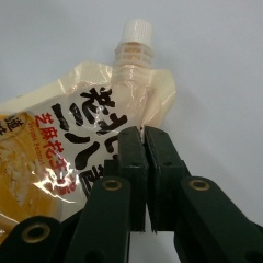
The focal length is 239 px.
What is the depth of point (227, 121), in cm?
13.7
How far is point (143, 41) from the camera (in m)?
0.12
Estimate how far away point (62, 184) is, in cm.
10.9
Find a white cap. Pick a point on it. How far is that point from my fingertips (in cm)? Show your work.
Where the fingertips would meet: pixel (139, 145), depth ≈ 11.2 cm
White cap: pixel (136, 30), depth ≈ 11.9 cm
Ahead = object depth - fingertip depth = 11.9 - 11.2 = 0.7 cm
Right of the fingertips ≈ -0.1 cm
Down from the fingertips ≈ -5.7 cm
Straight-line distance = sqrt(ahead^2 + right^2 + down^2) = sqrt(0.7^2 + (-0.1)^2 + (-5.7)^2) = 5.7 cm
